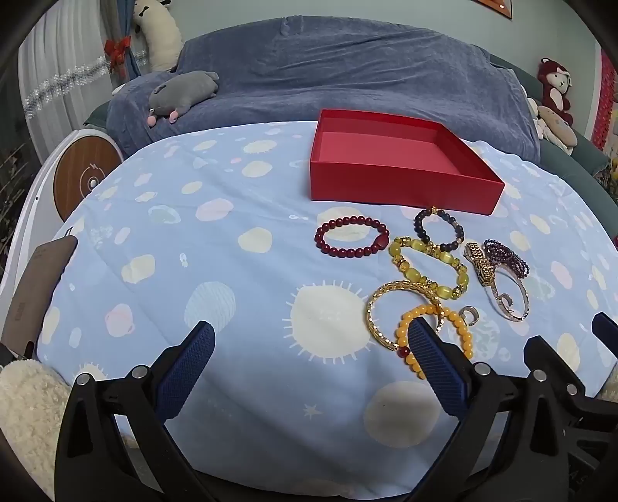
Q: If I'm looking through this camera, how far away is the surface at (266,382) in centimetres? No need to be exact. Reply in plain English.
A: From the viewpoint of this photo, the surface at (266,382) is 14 cm away.
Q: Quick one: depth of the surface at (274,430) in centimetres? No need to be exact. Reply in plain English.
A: From where the picture was taken, the surface at (274,430) is about 11 cm away.
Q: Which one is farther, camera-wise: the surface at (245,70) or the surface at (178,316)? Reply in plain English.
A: Checking the surface at (245,70) against the surface at (178,316), the farther from the camera turns out to be the surface at (245,70).
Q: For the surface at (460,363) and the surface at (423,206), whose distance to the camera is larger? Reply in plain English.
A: Seen from the camera, of the surface at (460,363) and the surface at (423,206) the further one is the surface at (423,206).
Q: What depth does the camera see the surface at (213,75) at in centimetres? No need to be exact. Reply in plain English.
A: Along the camera's viewing axis, the surface at (213,75) is 99 cm out.
